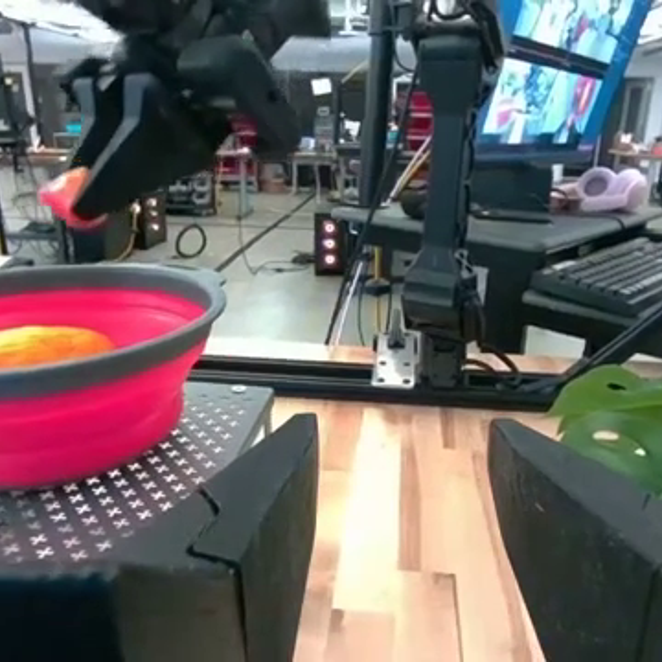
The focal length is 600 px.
The yellow-orange oblong fruit located at (x=24, y=346) sits 31cm from the gripper's fingertips.
The left/right gap between the gripper fingers and the red bowl located at (x=34, y=425) measures 15cm left.
